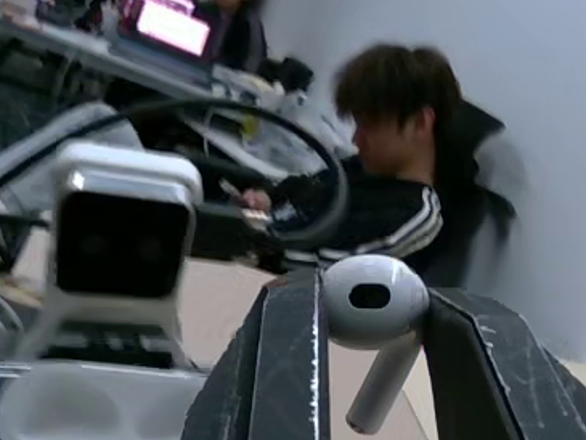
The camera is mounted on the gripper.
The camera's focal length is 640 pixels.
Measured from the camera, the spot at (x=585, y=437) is 0.060 m away.
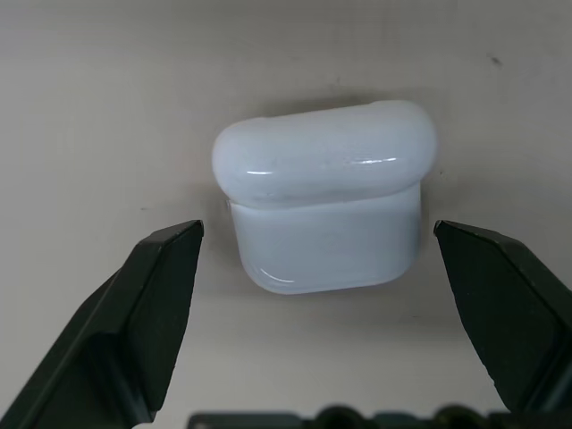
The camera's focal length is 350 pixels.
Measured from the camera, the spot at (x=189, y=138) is 0.099 m away.
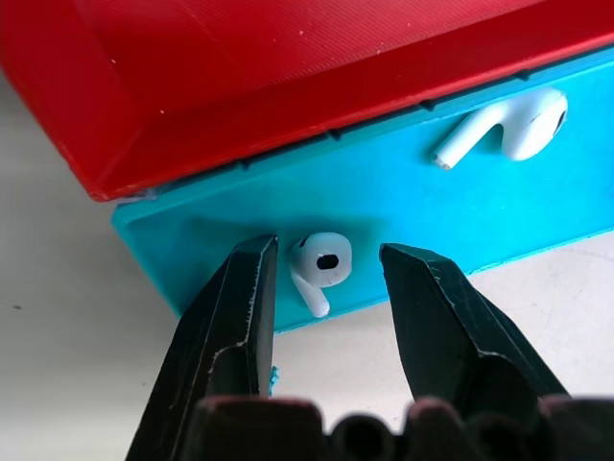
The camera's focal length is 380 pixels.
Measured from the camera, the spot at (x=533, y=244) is 0.118 m away.
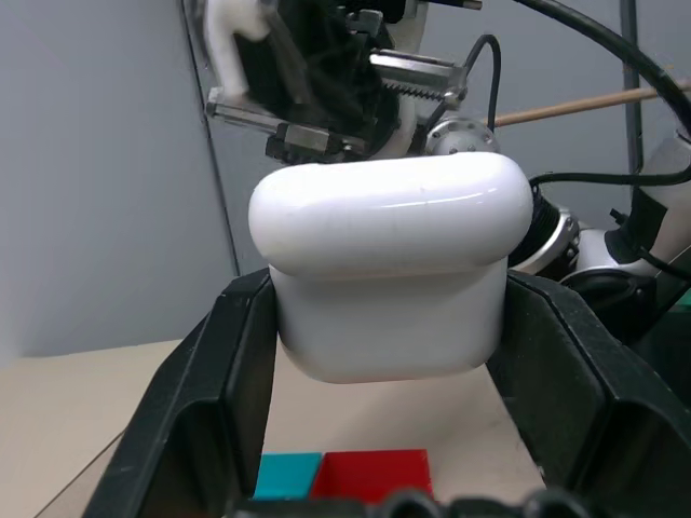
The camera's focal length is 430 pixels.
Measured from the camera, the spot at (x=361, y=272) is 0.075 m away.
